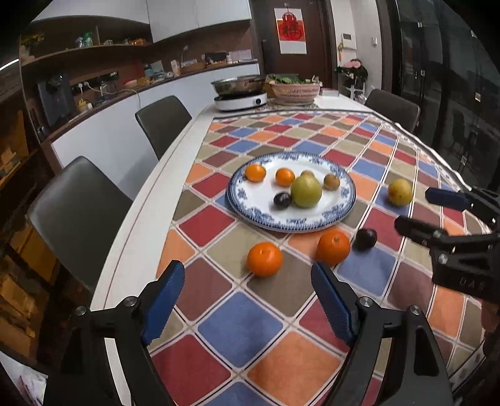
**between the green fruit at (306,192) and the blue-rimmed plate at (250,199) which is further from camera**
the blue-rimmed plate

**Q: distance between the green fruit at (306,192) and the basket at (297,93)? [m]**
0.645 m

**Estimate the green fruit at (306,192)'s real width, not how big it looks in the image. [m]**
0.047 m

